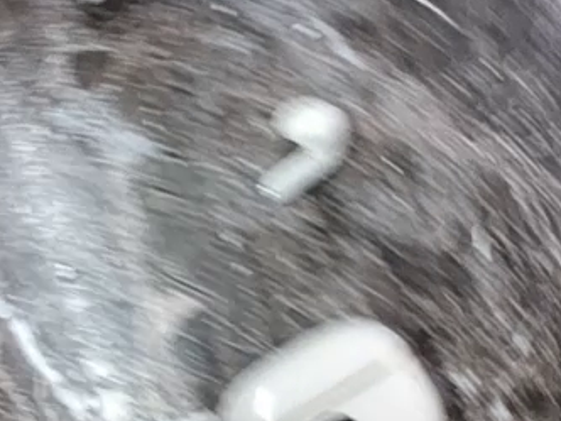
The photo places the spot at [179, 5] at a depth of 18.3 cm.
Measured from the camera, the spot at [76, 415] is 16.1 cm away.
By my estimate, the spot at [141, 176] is 17.3 cm from the camera.
